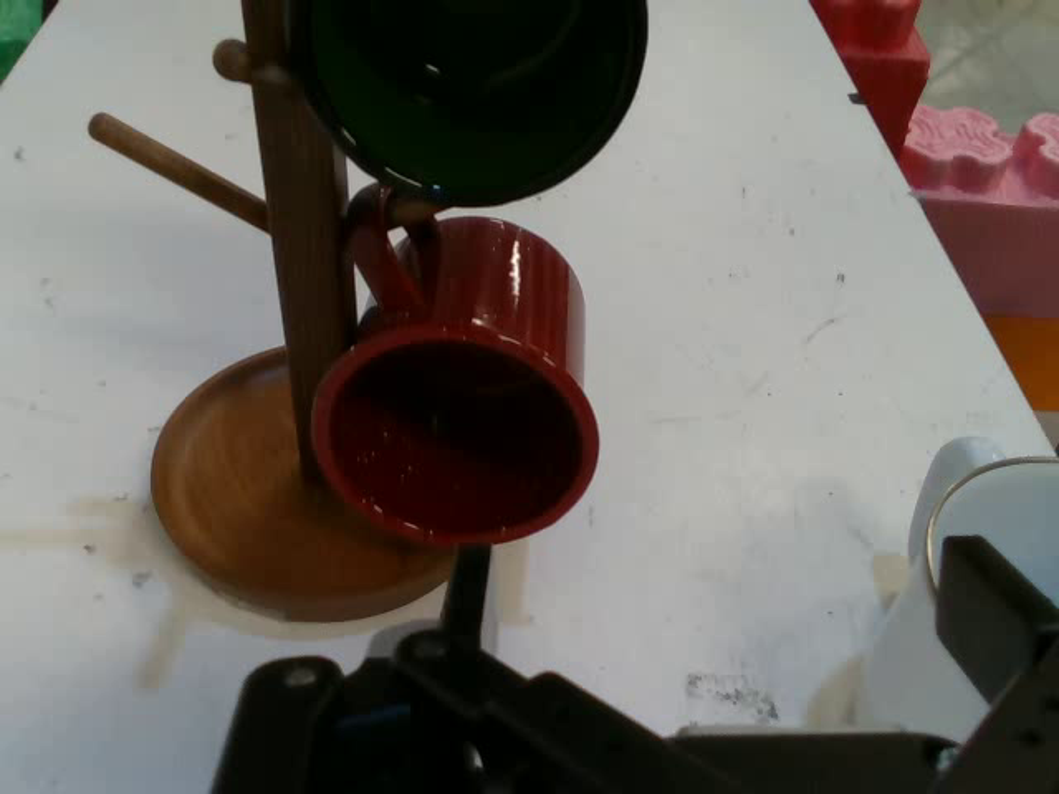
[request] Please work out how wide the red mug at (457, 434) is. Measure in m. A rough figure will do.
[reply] 0.08
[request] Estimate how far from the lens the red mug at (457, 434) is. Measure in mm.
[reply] 421
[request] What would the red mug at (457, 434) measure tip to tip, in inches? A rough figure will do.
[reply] 5
